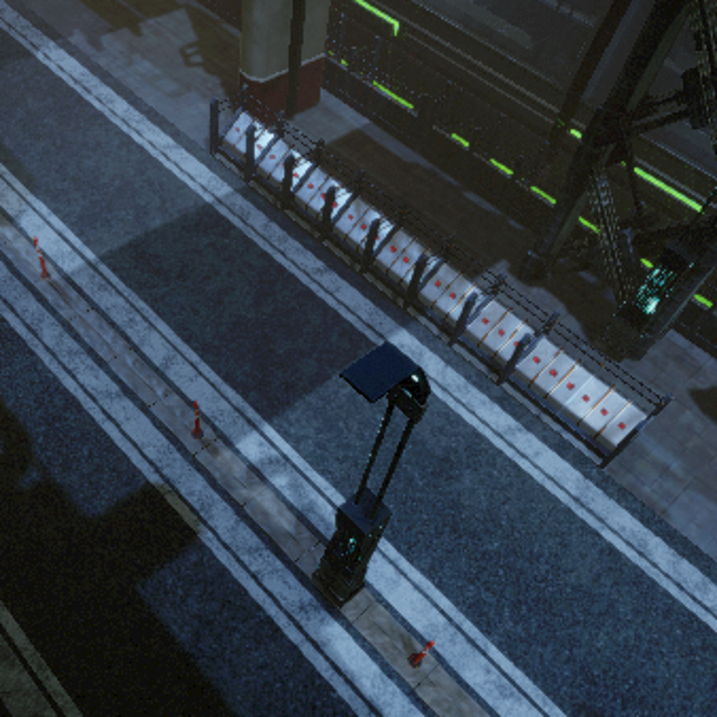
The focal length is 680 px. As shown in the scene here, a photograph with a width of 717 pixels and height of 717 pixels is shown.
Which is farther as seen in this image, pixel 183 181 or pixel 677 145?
pixel 677 145

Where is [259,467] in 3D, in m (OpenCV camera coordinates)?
(-1.68, 1.85, 11.04)

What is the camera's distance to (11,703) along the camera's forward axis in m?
7.98

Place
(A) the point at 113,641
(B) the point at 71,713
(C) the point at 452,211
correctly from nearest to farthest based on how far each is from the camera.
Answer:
(B) the point at 71,713 → (A) the point at 113,641 → (C) the point at 452,211

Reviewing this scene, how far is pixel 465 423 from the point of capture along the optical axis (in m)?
12.3

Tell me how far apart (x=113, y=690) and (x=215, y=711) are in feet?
4.67

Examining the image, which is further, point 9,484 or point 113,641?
point 9,484

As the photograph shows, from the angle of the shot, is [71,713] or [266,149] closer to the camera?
[71,713]

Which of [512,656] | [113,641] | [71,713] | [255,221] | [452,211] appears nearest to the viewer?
[71,713]

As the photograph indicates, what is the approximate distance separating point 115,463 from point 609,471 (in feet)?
27.6

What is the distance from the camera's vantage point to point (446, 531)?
10.9 meters

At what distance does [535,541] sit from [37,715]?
25.8 feet

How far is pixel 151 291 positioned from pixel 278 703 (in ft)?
26.4

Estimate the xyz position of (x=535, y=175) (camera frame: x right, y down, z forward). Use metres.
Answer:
(3.80, -3.91, 16.54)

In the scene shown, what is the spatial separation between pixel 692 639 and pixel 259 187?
11953 mm

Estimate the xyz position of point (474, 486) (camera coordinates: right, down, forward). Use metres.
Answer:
(1.88, 2.22, 11.49)

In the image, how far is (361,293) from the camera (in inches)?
551

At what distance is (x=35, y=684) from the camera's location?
8191mm

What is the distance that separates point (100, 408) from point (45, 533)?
2435mm

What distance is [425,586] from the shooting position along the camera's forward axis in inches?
400

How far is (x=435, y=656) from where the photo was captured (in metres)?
9.50

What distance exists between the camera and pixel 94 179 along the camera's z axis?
49.0 ft

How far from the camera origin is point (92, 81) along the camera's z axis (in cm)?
1721
